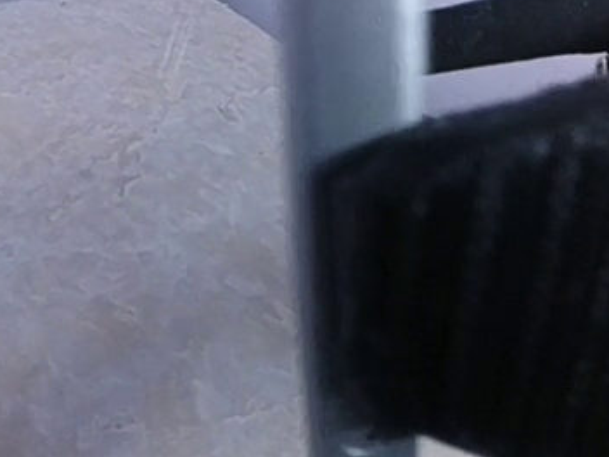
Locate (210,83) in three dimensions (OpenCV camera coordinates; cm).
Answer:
(-8.4, -12.7, 52.8)

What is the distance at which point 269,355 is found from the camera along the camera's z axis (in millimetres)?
333

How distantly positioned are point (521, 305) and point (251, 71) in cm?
56.9

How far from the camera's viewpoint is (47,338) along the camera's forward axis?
283mm

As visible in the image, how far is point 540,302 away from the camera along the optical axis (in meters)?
0.04

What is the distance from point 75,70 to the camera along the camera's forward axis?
46.6 cm

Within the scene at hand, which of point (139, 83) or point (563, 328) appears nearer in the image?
point (563, 328)

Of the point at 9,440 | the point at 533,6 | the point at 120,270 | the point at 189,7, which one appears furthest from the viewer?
the point at 189,7

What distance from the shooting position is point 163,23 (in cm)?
58.6

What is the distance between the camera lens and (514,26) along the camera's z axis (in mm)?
109

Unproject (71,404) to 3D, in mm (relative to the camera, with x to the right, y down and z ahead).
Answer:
(-109, 80, 263)

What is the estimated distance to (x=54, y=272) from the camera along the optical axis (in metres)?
0.31

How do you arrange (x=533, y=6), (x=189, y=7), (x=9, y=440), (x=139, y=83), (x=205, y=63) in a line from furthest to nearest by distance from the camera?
(x=189, y=7) → (x=205, y=63) → (x=139, y=83) → (x=9, y=440) → (x=533, y=6)

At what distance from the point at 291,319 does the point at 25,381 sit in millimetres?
159

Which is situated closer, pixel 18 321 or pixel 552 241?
pixel 552 241

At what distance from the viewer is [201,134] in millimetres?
468

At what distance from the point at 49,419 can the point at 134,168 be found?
0.20 m

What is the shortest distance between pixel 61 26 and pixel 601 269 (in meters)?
0.56

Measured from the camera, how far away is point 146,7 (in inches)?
23.54

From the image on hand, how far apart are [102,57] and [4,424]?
346 mm

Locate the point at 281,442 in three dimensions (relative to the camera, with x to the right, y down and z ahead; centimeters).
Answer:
(-1.3, 10.6, 29.3)

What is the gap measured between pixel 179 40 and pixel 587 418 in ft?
1.92

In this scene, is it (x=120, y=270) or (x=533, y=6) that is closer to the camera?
(x=533, y=6)
